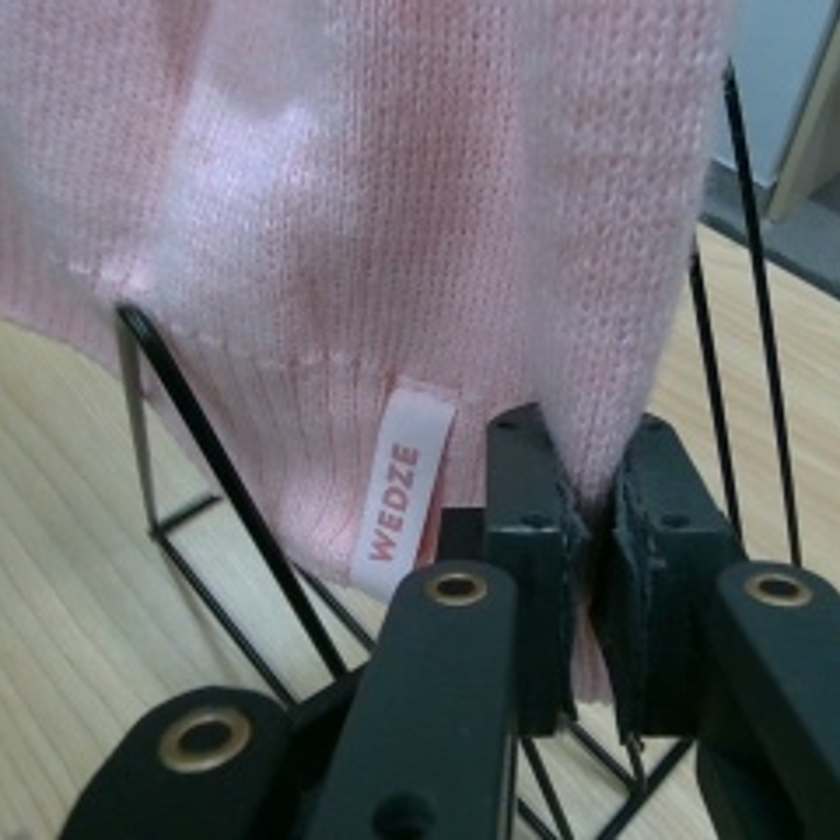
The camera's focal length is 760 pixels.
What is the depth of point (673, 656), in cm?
7.7
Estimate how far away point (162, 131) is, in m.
0.136
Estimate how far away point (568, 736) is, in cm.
25.0
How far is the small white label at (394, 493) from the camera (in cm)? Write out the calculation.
Actual size ≈ 1.1 cm
Edges: (369, 487), (430, 502)
Size in the image = √((430 − 369)² + (502 − 487)²) = 63 px
Distance = focal length × actual size / size in the image = 760 × 1.1 / 63 = 13.3 cm
